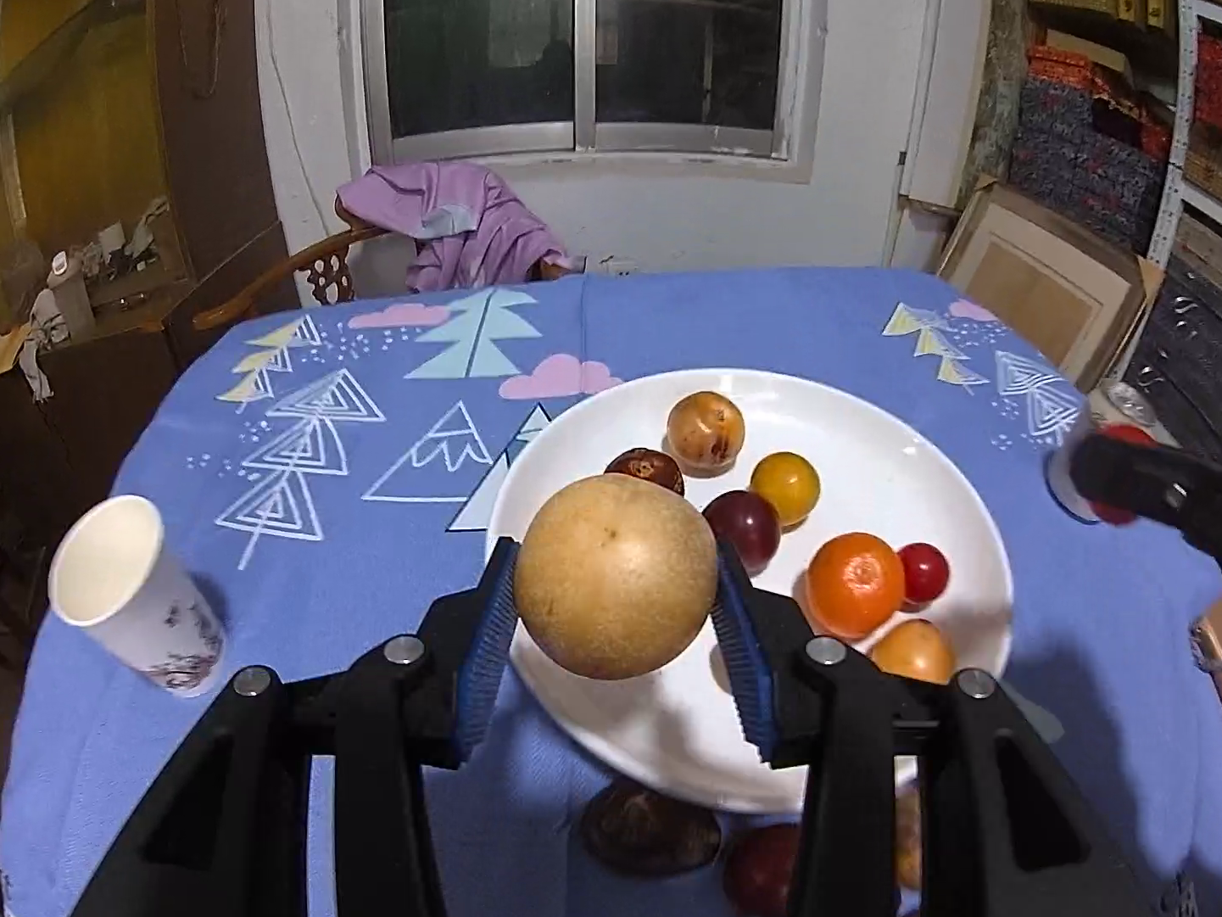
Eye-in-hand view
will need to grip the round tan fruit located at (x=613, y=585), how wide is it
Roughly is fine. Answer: Roughly 4 cm.
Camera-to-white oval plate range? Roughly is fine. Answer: Roughly 18 cm.
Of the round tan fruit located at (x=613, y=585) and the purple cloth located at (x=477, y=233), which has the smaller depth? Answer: The round tan fruit.
